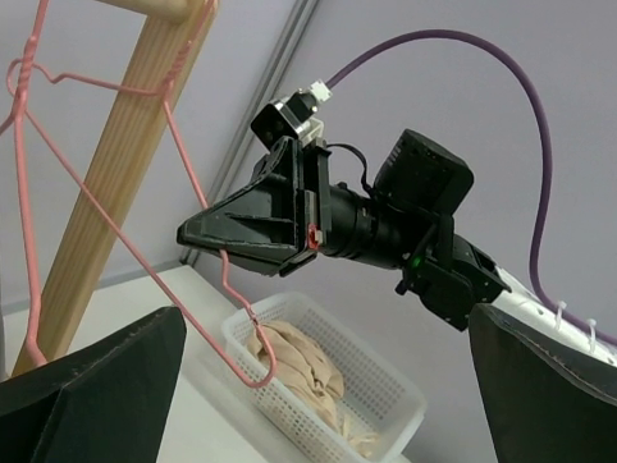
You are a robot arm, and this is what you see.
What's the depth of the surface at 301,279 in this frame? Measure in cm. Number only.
103.3
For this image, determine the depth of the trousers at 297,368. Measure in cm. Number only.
87.0
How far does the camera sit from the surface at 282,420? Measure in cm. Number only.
80.2
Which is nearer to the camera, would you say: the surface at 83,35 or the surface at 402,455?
surface at 83,35
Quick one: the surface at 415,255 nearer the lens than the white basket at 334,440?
yep
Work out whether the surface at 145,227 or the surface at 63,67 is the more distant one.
surface at 145,227
